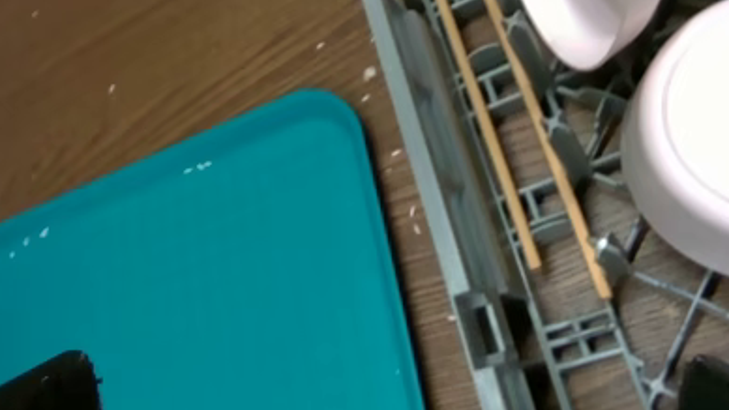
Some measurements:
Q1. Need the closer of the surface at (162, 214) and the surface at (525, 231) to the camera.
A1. The surface at (525, 231)

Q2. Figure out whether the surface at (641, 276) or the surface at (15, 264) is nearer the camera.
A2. The surface at (641, 276)

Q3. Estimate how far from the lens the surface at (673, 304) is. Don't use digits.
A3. Twenty-nine centimetres

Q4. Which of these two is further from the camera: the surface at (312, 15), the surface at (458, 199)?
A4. The surface at (312, 15)

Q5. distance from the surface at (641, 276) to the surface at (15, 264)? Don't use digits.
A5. Forty-nine centimetres

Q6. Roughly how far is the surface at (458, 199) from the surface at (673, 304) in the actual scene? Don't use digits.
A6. Eleven centimetres

